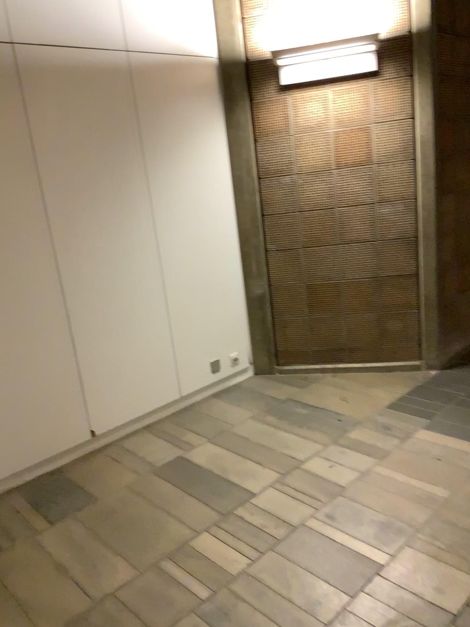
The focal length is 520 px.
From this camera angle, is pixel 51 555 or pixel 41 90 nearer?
pixel 51 555

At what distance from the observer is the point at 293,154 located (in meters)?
3.53

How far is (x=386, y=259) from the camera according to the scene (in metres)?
3.58

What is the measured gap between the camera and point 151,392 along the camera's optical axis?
336 cm

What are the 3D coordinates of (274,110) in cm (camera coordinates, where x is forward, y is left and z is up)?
(348, -27, 131)

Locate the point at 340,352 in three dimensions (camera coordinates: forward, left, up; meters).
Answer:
(3.81, -0.78, -0.34)

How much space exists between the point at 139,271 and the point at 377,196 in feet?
5.42

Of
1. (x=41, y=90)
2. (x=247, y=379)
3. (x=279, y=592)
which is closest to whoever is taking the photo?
(x=279, y=592)

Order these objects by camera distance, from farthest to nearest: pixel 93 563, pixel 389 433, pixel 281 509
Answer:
pixel 389 433
pixel 281 509
pixel 93 563

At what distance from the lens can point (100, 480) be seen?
2779mm

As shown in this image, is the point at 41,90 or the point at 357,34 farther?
the point at 357,34

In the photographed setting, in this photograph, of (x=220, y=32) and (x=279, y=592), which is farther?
(x=220, y=32)

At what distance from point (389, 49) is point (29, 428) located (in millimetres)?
3088

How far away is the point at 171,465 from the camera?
2.83 meters

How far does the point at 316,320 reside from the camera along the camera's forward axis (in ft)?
12.4

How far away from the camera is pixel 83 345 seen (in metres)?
2.99

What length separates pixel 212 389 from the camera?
368 centimetres

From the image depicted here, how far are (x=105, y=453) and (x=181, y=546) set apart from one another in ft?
3.36

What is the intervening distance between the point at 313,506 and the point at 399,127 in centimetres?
239

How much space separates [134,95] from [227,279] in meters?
1.33

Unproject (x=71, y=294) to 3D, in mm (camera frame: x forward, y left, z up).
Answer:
(2916, 911, 71)

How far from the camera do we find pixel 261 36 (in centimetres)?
338

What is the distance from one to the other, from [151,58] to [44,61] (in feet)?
2.16
